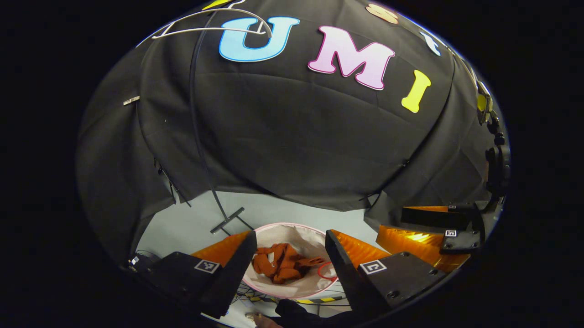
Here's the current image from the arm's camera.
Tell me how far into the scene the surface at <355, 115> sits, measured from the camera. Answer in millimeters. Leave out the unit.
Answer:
566
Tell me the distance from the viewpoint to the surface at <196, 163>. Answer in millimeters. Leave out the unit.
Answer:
838
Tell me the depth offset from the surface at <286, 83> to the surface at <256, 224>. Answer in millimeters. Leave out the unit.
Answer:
511
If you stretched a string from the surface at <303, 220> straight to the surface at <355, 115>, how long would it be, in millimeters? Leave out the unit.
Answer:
919
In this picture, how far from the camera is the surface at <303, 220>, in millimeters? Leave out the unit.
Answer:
1073
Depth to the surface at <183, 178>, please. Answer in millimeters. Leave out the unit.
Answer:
858
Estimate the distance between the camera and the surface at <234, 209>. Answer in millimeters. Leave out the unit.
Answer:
1051
